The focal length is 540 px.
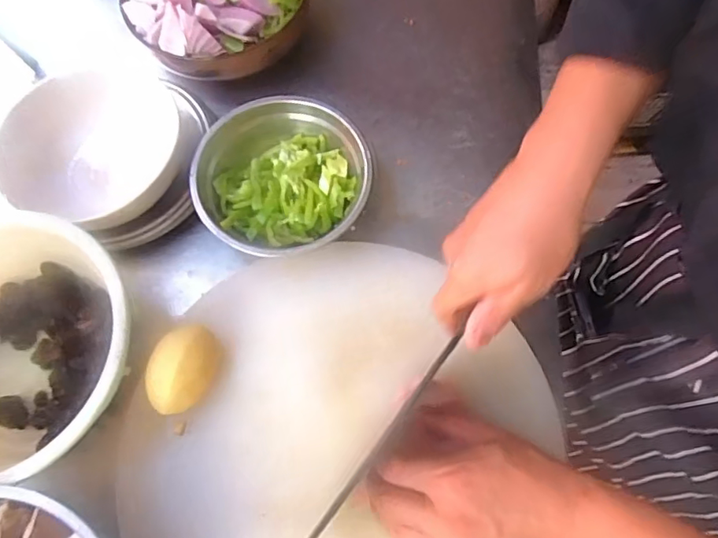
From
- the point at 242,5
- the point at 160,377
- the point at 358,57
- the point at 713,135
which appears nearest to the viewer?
the point at 713,135

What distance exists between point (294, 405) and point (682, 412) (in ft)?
1.072

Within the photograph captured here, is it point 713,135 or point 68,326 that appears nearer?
point 713,135

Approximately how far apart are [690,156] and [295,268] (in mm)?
345

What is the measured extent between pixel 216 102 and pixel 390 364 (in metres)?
0.354

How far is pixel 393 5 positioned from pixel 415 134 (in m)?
0.202

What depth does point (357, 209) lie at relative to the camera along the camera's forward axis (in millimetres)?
509

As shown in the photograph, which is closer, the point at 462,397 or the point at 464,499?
the point at 464,499

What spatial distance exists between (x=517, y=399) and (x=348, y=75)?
39.3cm

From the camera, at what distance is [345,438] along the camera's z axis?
460mm

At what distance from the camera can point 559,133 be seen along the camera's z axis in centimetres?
36.8

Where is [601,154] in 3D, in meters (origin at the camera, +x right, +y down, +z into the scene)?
(0.160, -0.076, 0.351)

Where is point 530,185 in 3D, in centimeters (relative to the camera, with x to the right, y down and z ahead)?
(11.9, -5.8, 37.2)

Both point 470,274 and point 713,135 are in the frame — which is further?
point 470,274

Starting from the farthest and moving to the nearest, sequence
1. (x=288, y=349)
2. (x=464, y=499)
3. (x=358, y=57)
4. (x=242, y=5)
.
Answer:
(x=358, y=57)
(x=242, y=5)
(x=288, y=349)
(x=464, y=499)

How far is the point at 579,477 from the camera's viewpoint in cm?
37.9

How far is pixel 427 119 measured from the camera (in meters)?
0.591

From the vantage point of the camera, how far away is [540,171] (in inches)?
14.59

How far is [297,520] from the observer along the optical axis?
0.444m

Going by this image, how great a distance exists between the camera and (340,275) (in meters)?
0.531

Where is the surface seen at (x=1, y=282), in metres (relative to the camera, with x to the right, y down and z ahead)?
(-0.338, 0.013, 0.518)

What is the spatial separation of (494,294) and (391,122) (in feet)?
0.921

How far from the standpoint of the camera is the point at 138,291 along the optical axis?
1.760 feet
